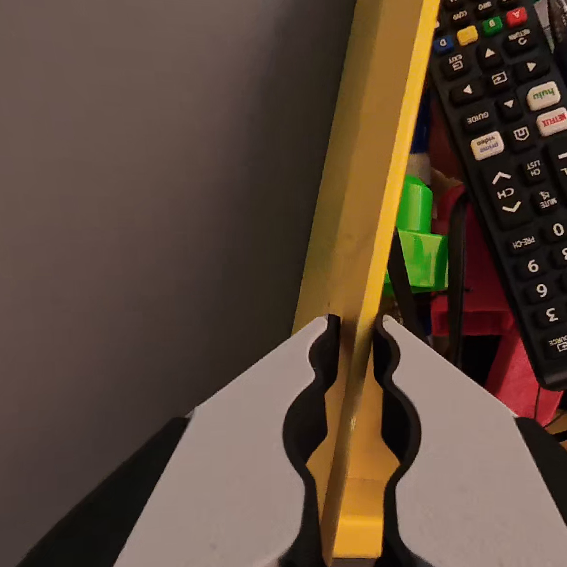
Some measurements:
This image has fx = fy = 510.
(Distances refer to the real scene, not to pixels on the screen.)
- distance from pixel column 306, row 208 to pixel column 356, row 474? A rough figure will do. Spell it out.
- Twelve centimetres.
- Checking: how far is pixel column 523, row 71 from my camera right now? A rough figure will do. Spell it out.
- Eighteen centimetres.
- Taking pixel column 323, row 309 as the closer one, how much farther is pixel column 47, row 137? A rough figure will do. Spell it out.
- Four centimetres.
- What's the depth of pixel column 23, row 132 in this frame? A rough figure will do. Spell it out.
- Twenty-one centimetres.
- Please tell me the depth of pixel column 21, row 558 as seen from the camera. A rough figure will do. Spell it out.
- Nineteen centimetres.
